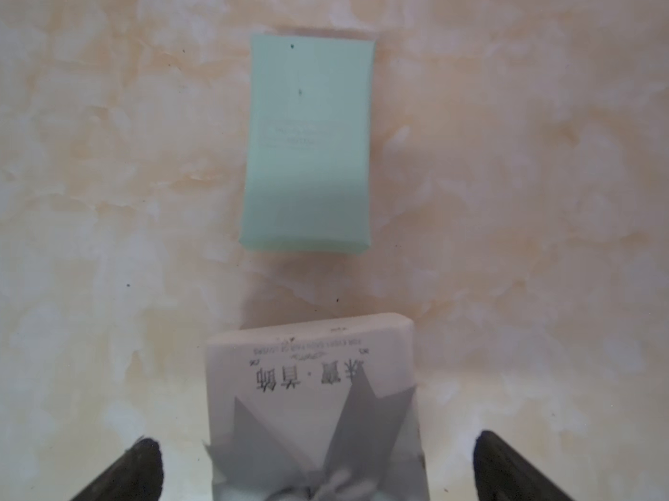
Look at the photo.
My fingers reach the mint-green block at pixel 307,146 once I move 0.2 in to the left, 2.9 in up and 2.7 in forward.
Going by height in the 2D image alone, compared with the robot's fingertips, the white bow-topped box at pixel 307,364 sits higher.
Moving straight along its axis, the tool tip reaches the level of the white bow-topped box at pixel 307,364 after 0.8 in.
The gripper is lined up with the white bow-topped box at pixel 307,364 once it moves 0.2 in to the left and 0.5 in up.
